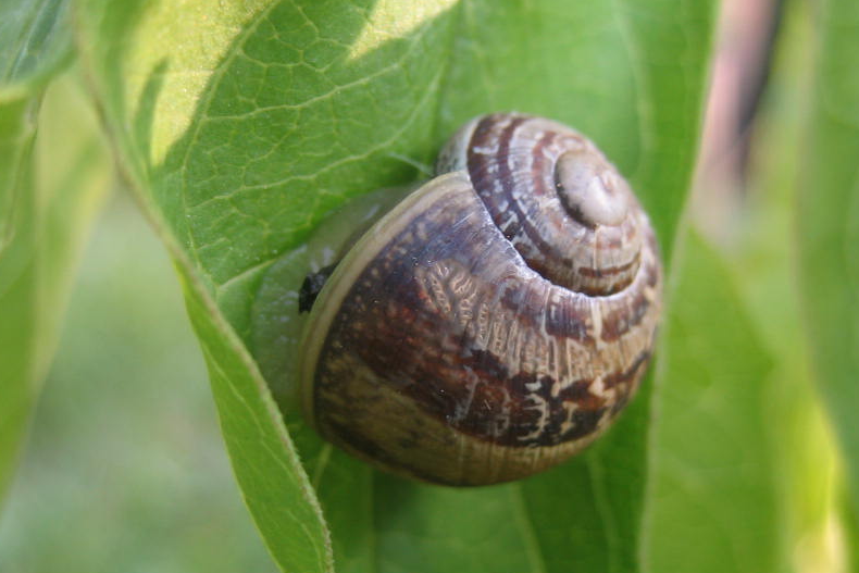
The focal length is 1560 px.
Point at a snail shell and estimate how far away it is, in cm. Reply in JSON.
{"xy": [487, 311], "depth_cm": 9.7}
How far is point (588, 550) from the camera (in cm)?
10.0
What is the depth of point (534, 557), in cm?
10.1
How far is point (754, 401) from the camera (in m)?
0.122
